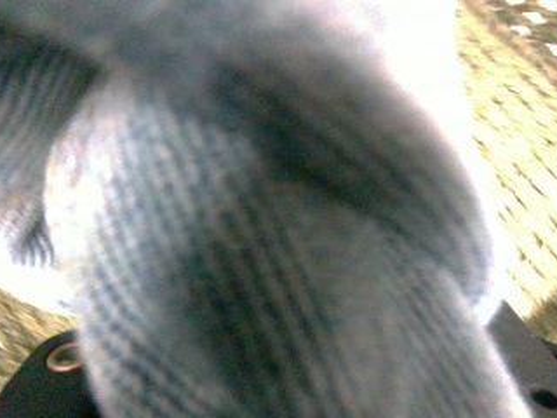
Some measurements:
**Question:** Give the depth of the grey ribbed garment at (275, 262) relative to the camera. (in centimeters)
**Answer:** Looks like 5.3 cm.

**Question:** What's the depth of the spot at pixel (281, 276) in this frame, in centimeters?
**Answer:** Depth: 5.2 cm.

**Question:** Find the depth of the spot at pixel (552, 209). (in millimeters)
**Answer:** 157 mm from the camera.

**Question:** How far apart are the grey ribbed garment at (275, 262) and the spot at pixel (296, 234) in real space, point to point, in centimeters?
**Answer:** 0.5 cm or so.

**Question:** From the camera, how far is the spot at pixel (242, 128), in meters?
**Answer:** Roughly 0.055 m.

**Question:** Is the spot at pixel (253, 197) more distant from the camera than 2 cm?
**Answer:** Yes.

